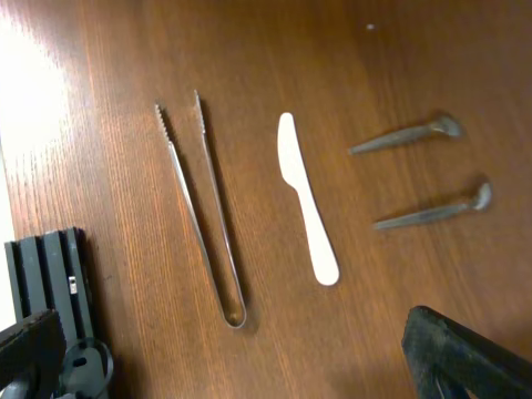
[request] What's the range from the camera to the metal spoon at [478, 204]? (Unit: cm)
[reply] ~36.5cm
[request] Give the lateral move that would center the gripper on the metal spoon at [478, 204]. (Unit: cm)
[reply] 24.6cm to the right
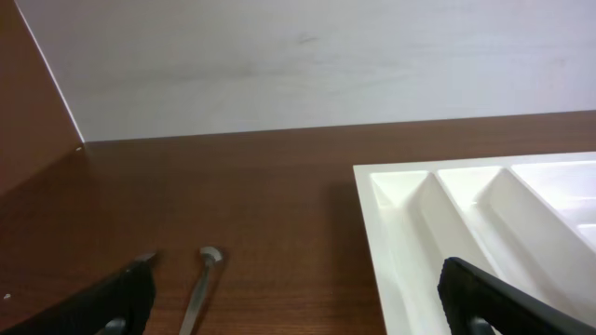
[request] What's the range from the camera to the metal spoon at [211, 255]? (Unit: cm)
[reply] ~33.5cm
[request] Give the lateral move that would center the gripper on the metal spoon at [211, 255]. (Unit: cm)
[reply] 9.7cm to the left
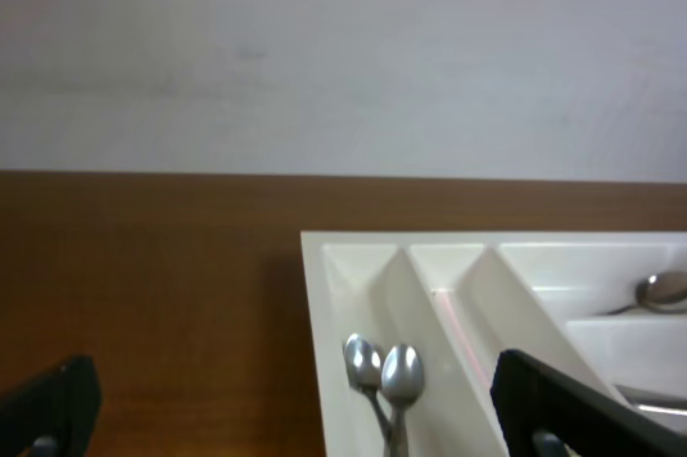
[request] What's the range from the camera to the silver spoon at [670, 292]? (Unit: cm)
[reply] ~37.6cm
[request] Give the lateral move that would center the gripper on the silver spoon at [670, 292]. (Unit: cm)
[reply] 33.9cm to the right
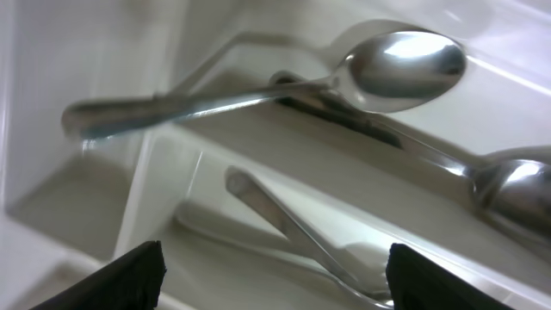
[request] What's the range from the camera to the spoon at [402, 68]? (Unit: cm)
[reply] ~14.8cm
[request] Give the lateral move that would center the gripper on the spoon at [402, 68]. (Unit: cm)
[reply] 6.9cm to the right
